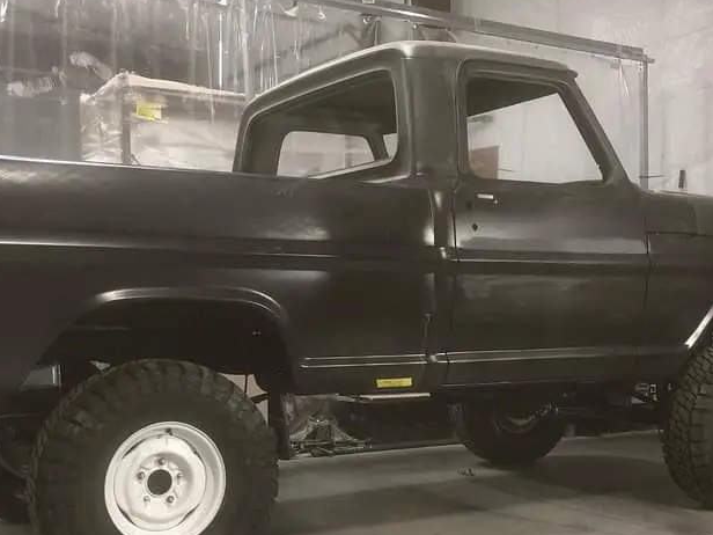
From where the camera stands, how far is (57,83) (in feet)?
21.2

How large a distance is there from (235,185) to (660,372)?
251 centimetres

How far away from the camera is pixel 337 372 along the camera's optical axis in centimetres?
357

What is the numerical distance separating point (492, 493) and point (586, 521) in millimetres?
778

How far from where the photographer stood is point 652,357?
4.57 m

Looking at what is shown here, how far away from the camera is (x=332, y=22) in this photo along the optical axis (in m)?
6.92

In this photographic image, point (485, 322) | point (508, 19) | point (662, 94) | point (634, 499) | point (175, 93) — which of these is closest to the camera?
point (485, 322)

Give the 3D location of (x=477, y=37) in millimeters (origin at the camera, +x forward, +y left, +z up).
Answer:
(8879, -1152, 2191)

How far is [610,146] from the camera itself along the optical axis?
4407 mm

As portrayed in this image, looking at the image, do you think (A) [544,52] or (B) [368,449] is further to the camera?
(A) [544,52]

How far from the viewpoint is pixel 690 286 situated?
4.66m

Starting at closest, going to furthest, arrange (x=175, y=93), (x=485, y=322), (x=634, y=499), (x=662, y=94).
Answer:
(x=485, y=322)
(x=634, y=499)
(x=175, y=93)
(x=662, y=94)

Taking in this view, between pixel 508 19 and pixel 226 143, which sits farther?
pixel 508 19

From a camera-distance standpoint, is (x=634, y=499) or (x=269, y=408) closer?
(x=269, y=408)

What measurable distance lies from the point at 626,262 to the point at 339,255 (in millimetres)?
1617

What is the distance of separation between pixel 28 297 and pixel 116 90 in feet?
10.4

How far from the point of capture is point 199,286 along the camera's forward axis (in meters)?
3.22

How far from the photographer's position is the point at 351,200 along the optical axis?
359 cm

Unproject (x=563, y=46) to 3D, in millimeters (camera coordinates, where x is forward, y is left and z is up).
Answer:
(7609, -1685, 1796)

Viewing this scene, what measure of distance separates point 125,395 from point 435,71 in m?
1.90

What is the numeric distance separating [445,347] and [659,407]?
1.66 meters

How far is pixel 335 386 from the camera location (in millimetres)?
3576

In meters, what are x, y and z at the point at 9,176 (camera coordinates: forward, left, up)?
(2.91, 1.12, 0.29)
